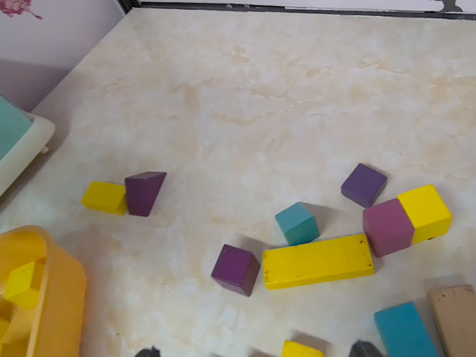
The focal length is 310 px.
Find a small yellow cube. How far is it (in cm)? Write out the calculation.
Location: (424, 211)
Edge pixels: (418, 188), (435, 237)
Apparent size = √((435 − 418)² + (237 − 188)²) = 52 px
Real size ≈ 4.0 cm
Distance = focal length × real size / apparent size = 310 × 4.0 / 52 = 23.8 cm
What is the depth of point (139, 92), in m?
0.496
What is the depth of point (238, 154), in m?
0.369
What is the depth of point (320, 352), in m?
0.227
